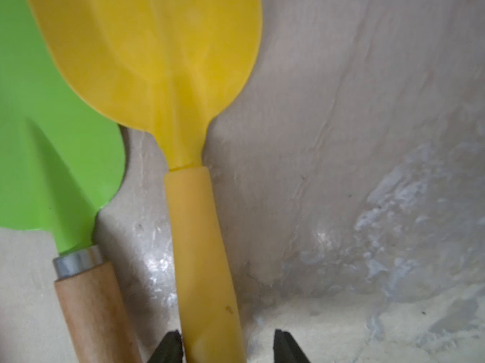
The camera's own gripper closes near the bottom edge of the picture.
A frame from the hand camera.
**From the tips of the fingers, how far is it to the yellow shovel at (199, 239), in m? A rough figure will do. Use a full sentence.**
The yellow shovel at (199, 239) is located 0.04 metres from the end effector's fingertips.

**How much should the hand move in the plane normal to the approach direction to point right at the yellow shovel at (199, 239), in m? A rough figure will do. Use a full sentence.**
The alignment correction needed for the yellow shovel at (199, 239) in the gripper's own frame is 0.01 metres left and 0.04 metres up.

